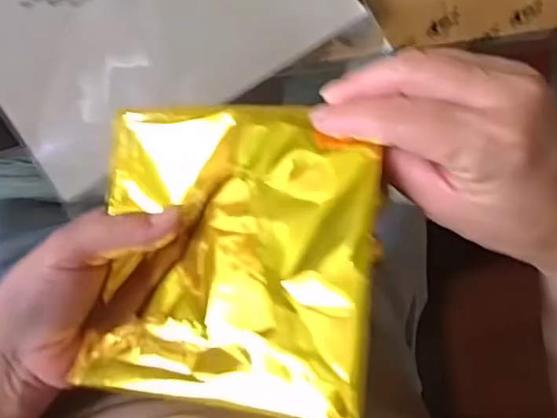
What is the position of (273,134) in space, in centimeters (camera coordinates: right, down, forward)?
(-0.2, -3.6, 28.3)

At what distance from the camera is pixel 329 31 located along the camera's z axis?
0.329m

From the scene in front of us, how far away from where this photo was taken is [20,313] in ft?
0.937

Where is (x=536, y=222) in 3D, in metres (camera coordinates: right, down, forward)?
(0.101, 0.005, 0.239)

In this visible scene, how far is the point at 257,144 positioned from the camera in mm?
285

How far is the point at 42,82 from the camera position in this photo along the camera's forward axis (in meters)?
0.314

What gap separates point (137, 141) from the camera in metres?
0.302

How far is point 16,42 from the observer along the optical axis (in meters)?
0.310

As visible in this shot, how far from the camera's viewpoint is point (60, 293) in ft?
0.931

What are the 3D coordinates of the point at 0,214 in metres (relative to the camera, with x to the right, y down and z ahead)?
(-0.227, 0.002, 0.497)

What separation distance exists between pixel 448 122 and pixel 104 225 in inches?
6.26

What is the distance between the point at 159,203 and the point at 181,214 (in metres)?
0.019

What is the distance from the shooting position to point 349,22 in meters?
0.327

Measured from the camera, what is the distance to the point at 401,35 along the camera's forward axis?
34.4cm
